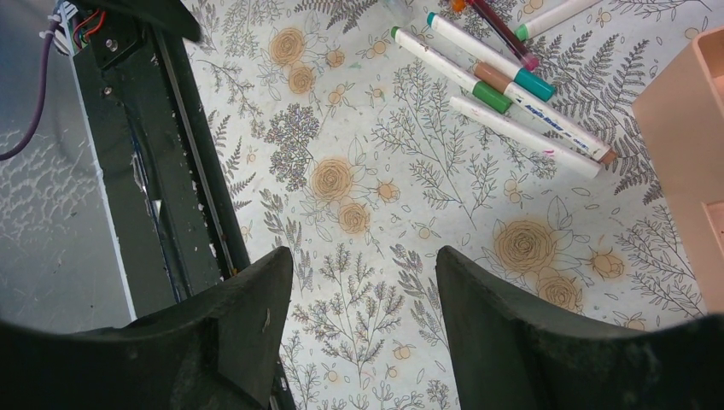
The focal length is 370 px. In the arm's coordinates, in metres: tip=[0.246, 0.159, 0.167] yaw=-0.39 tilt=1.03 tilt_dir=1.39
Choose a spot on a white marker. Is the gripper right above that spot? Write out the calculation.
White marker: at (519, 132)
Spot straight below the gripper: (431, 254)
Gap right in the picture ~ 0.071 m
Gap up in the picture ~ 0.091 m
Picture right, in the arm's axes = (cos(yaw), sin(yaw)) = (cos(-0.39), sin(-0.39)) = (0.925, -0.380)
Picture up, in the arm's axes = (-sin(yaw), cos(yaw)) = (0.380, 0.925)
Move = gap right * picture right + gap up * picture up = 0.071 * (0.925, -0.380) + 0.091 * (0.380, 0.925) = (0.100, 0.057) m
Target = tip + move = (0.246, 0.159) + (0.100, 0.057) = (0.346, 0.216) m
Length of the move = sqrt(0.100**2 + 0.057**2) = 0.115 m
Lined up (within 0.02 m)? 0.115 >= 0.02, so no
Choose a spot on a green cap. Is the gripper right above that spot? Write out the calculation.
Green cap: at (488, 96)
Spot straight below the gripper: (431, 254)
Gap right in the picture ~ 0.050 m
Gap up in the picture ~ 0.123 m
Picture right, in the arm's axes = (cos(yaw), sin(yaw)) = (cos(-0.39), sin(-0.39)) = (0.925, -0.380)
Picture up, in the arm's axes = (-sin(yaw), cos(yaw)) = (0.380, 0.925)
Move = gap right * picture right + gap up * picture up = 0.050 * (0.925, -0.380) + 0.123 * (0.380, 0.925) = (0.093, 0.095) m
Target = tip + move = (0.246, 0.159) + (0.093, 0.095) = (0.339, 0.254) m
Length of the move = sqrt(0.093**2 + 0.095**2) = 0.133 m
Lined up (within 0.02 m)? 0.133 >= 0.02, so no
